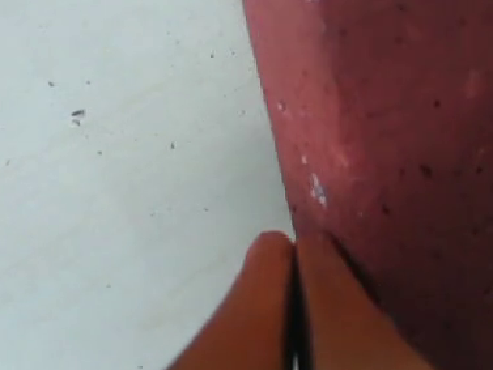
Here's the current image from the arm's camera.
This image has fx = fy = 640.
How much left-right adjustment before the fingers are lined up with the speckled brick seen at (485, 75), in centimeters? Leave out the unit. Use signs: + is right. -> 2.8
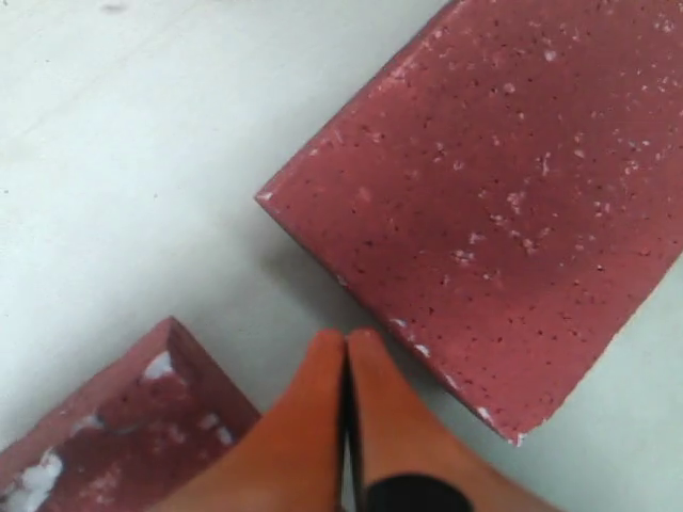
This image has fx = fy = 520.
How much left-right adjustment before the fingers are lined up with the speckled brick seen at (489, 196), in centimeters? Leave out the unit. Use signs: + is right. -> 4.4
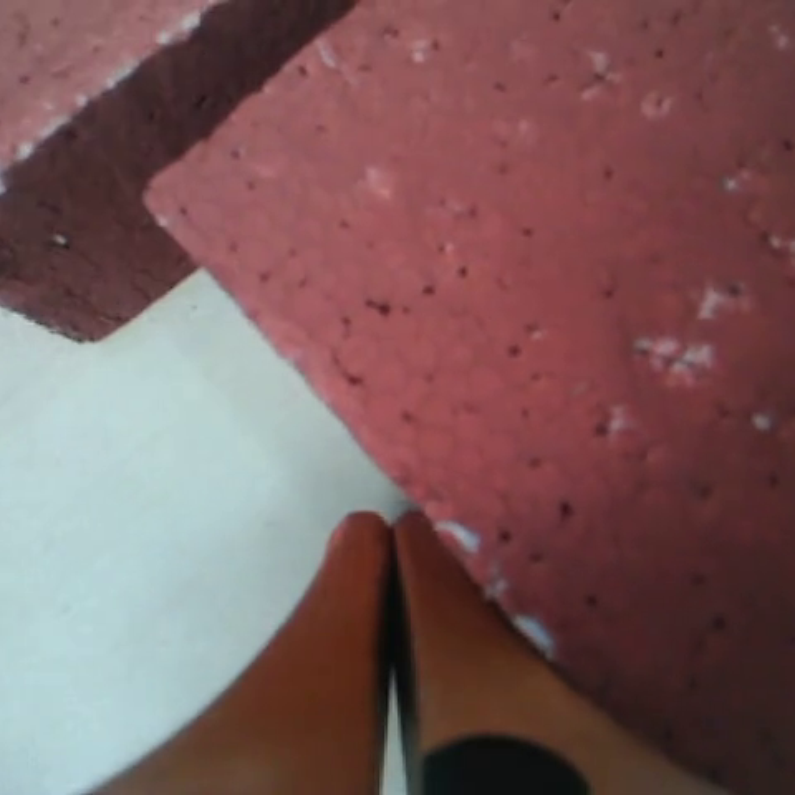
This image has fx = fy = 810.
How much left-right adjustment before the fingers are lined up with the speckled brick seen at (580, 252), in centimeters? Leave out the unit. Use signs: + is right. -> 2.0
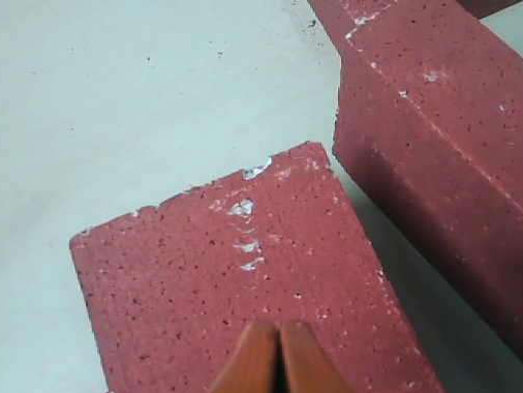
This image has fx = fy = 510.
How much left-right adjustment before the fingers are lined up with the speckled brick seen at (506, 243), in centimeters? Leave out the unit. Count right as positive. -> 10.2
